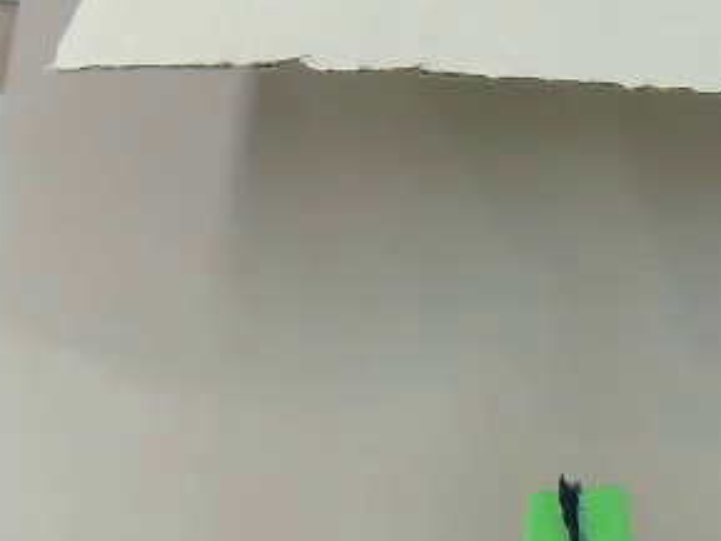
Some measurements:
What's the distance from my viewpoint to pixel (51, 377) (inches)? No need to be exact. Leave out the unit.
16
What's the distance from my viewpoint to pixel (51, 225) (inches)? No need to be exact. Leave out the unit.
16
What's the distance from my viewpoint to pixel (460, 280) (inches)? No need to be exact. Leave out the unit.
14
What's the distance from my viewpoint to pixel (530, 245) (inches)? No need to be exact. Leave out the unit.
14
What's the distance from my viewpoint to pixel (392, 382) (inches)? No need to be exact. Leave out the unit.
15
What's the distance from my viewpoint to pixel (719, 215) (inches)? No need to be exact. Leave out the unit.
13
